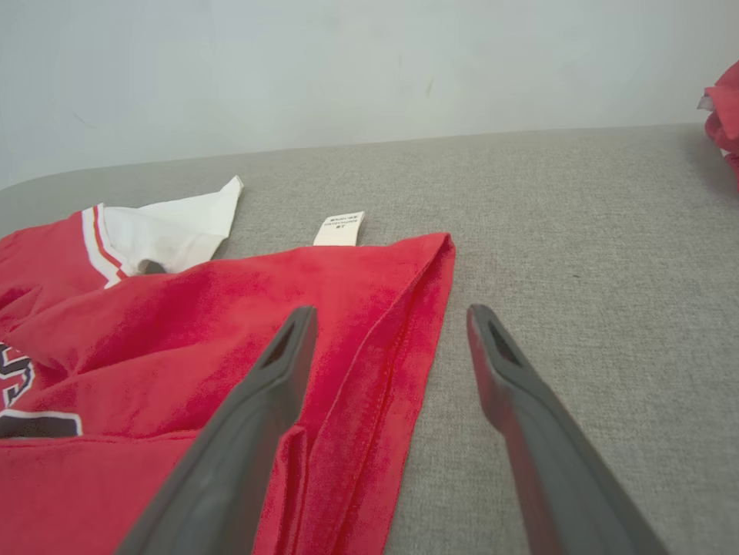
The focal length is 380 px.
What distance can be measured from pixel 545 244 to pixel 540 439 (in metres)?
0.14

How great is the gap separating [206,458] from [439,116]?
1.550 feet

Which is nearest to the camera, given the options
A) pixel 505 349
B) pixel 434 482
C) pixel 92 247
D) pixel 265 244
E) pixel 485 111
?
pixel 505 349

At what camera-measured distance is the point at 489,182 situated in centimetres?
24.3

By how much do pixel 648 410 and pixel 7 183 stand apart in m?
1.04

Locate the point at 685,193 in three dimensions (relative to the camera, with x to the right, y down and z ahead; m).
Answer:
(0.181, -0.048, 0.197)

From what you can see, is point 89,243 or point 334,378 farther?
point 89,243

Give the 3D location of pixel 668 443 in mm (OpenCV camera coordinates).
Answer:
(98, 55, 114)

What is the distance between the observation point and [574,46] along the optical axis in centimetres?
37.2

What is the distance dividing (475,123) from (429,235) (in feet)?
1.08

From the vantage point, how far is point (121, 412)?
15.0 centimetres

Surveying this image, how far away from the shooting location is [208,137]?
568 millimetres

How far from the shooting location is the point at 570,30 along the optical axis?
36.5 centimetres

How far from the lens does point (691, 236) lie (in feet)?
0.56

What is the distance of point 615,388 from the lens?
13.0 centimetres

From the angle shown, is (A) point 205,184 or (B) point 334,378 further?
(A) point 205,184

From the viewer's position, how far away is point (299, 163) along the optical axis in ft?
1.09

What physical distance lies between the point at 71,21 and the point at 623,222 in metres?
0.68

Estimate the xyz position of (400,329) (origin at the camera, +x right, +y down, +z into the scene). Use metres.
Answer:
(0.014, 0.022, 0.159)

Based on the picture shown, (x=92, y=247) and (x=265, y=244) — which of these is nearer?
(x=265, y=244)

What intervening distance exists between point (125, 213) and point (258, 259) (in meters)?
0.15

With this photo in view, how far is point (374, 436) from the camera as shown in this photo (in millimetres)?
132

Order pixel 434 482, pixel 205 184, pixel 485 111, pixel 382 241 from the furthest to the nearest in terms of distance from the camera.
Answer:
1. pixel 485 111
2. pixel 205 184
3. pixel 382 241
4. pixel 434 482
